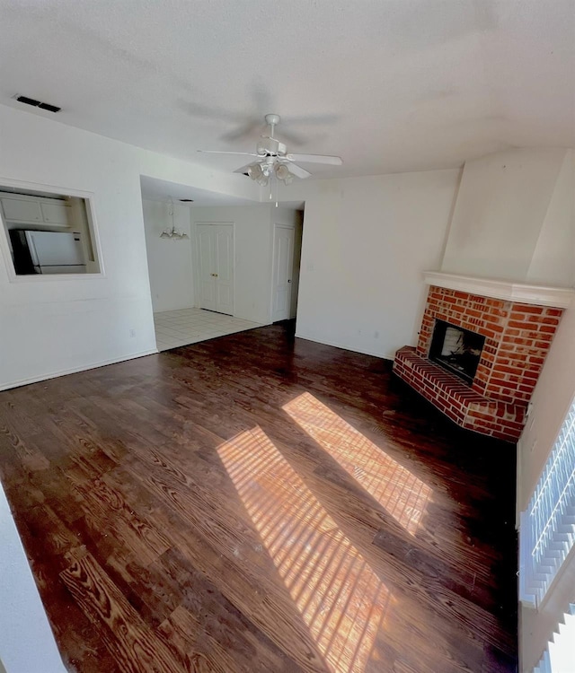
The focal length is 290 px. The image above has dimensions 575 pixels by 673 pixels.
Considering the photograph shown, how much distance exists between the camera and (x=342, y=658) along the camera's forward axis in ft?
3.83

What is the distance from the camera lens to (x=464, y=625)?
50.5 inches

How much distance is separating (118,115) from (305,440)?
3.32m

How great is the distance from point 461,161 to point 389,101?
1.75 meters

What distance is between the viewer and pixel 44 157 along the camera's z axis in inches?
111

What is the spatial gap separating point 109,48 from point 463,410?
3.76 metres

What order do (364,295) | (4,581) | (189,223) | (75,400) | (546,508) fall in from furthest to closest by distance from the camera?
1. (189,223)
2. (364,295)
3. (75,400)
4. (546,508)
5. (4,581)

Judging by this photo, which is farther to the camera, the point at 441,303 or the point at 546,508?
the point at 441,303

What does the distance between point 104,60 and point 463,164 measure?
3.52 meters

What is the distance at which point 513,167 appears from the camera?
2.72 meters

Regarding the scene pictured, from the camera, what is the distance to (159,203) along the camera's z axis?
6.07 metres

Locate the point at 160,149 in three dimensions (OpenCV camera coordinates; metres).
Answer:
(-1.53, -2.26, 3.46)

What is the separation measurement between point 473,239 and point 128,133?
3.84 m

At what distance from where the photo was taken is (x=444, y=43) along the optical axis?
142cm

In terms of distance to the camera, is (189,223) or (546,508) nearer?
(546,508)

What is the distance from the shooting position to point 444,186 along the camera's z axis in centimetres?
357

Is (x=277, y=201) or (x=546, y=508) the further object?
(x=277, y=201)

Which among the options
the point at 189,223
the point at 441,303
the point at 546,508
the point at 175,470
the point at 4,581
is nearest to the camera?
the point at 4,581

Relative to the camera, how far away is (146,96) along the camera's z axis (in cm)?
218

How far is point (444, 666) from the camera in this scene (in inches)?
45.5

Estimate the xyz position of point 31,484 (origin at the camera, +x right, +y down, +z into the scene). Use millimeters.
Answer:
(-1671, 966, 1878)

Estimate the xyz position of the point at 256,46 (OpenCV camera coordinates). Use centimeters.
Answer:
(-17, -157, 155)

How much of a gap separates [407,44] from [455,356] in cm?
309
